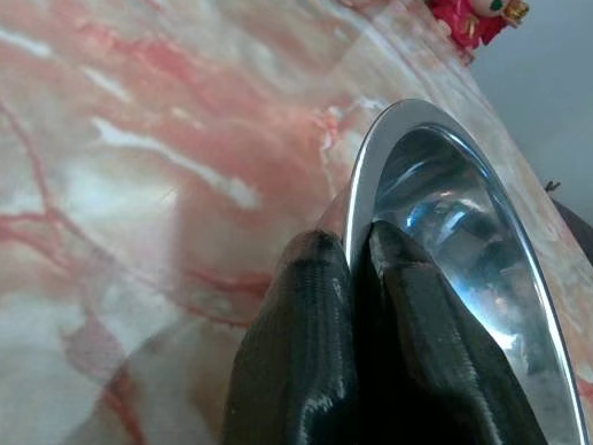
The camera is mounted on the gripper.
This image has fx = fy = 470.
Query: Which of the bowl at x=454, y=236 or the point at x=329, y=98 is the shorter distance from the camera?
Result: The bowl at x=454, y=236.
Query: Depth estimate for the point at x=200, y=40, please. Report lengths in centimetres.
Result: About 25.4 cm.
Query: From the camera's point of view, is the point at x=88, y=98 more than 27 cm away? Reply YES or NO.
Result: NO.
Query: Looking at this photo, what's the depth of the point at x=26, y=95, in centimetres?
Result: About 16.2 cm.
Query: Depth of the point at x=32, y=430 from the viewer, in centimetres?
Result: About 10.7 cm.
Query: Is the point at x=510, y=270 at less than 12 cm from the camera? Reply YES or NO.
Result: NO.
